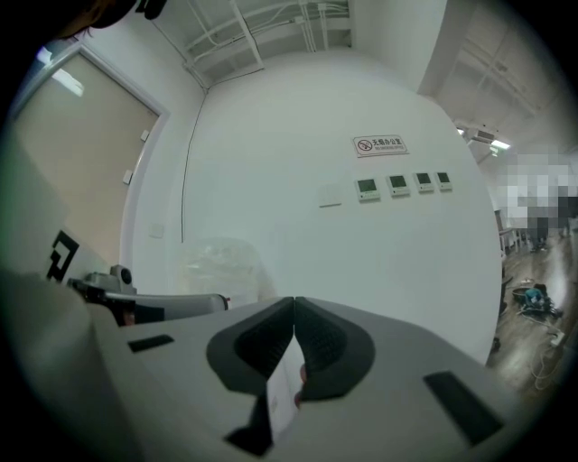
How much more depth does point (385, 212) have than the bottle at (221, 263)?
0.135 m.
At what distance from the camera does point (187, 183) appear?
0.748 m.
depth of point (314, 215)
0.514 m.
depth from camera for point (287, 144)
0.596 m.
